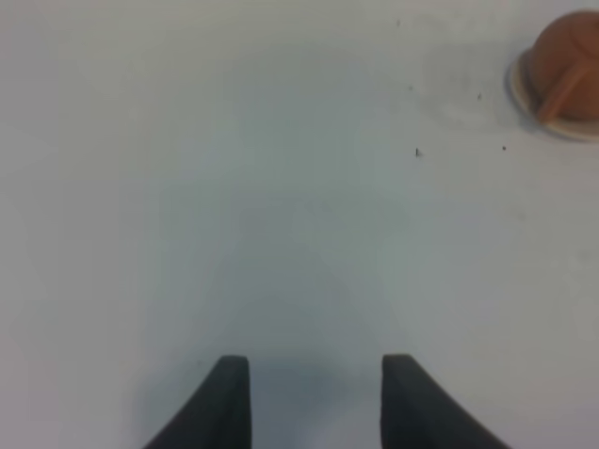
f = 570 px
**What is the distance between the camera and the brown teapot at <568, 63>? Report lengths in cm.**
approximately 42.2 cm

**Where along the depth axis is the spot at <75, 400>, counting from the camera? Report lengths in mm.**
approximately 317 mm

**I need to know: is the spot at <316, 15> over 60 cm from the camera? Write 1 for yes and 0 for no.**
0

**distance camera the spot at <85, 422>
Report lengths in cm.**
approximately 31.2 cm

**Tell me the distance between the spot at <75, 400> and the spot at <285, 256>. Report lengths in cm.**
approximately 14.7 cm

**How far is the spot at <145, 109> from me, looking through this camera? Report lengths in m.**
approximately 0.419 m

